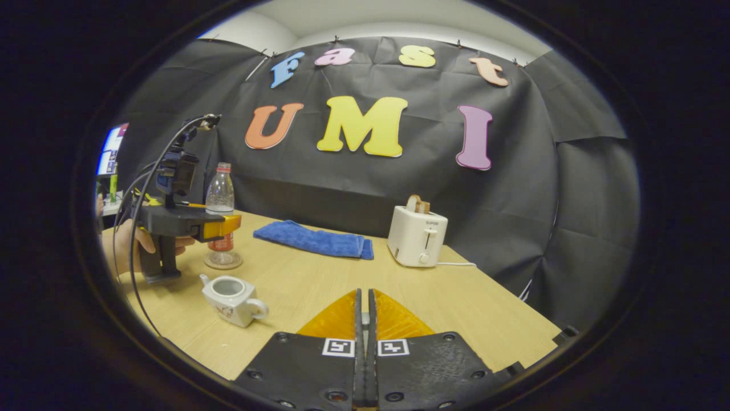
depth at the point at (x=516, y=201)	56.6 centimetres
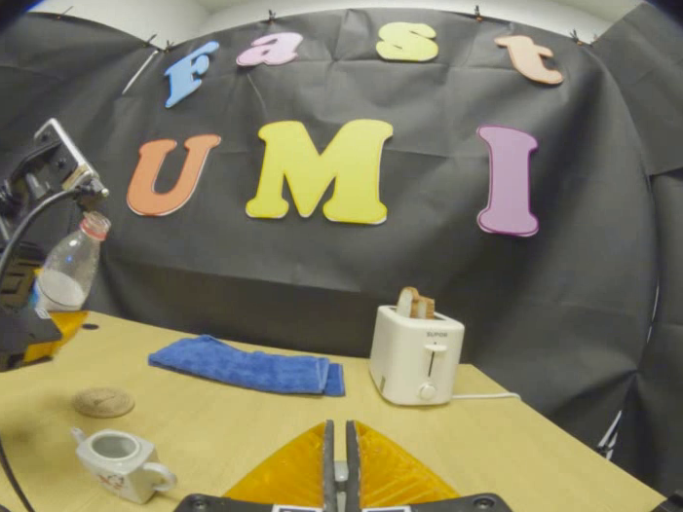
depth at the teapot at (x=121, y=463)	14.8 centimetres
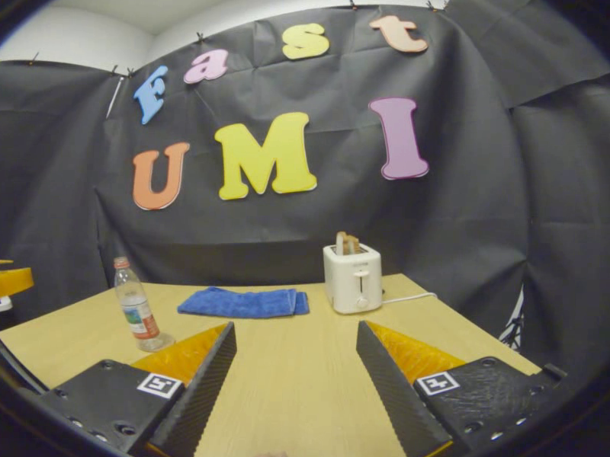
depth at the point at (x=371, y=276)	56.6 centimetres
